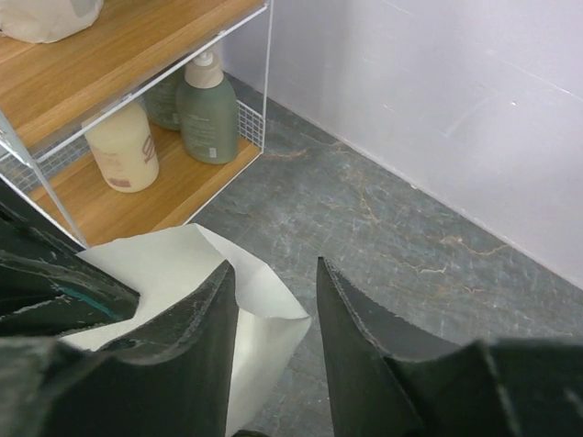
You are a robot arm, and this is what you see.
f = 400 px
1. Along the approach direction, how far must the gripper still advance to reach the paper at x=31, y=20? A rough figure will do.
27 cm ahead.
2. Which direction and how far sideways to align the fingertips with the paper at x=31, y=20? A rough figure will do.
21 cm to the left.
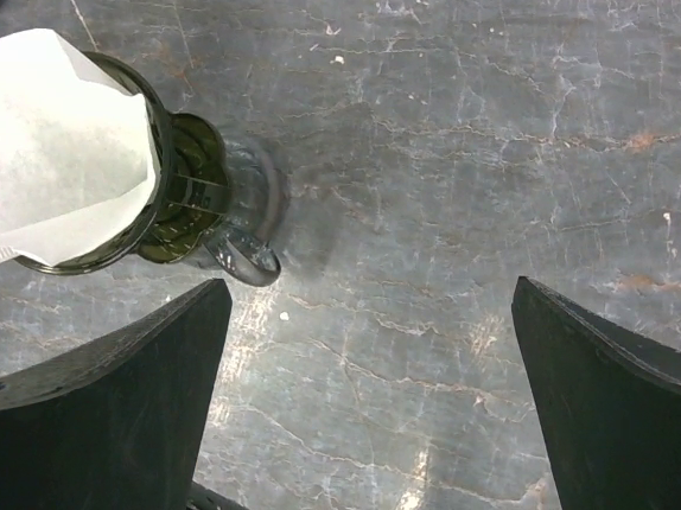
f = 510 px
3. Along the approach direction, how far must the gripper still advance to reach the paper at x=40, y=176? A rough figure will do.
7 cm ahead.
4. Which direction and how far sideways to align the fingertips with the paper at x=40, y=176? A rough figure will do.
13 cm to the left.
